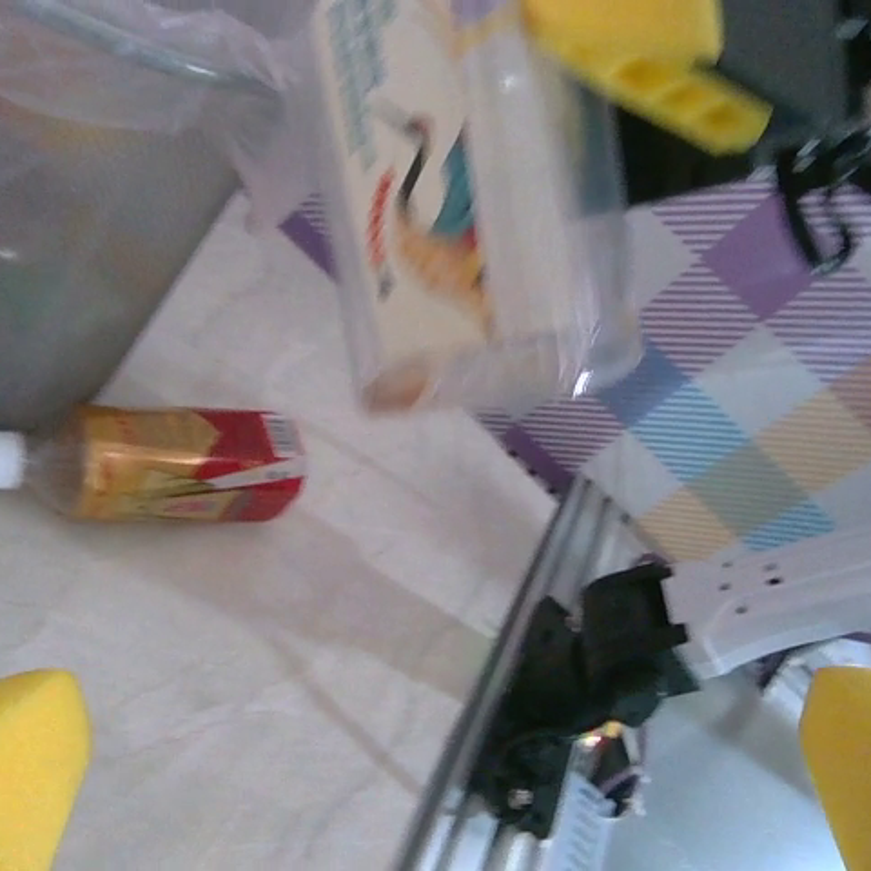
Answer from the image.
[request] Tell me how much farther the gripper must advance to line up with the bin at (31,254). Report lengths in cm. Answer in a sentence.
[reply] The approach-axis offset between the TCP and the bin at (31,254) is 23.4 centimeters.
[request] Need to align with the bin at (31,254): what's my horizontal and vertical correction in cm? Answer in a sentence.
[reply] In the wrist camera view, aligning the jaws with the bin at (31,254) takes a move of 17.1 centimeters to the left and 1.1 centimeters up.
